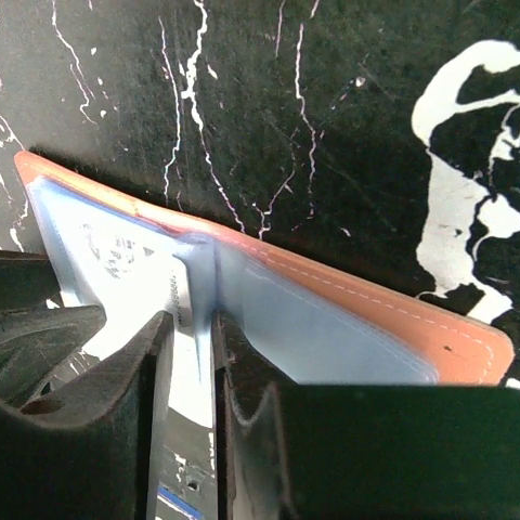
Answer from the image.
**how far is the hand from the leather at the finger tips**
Around 7.8 centimeters.

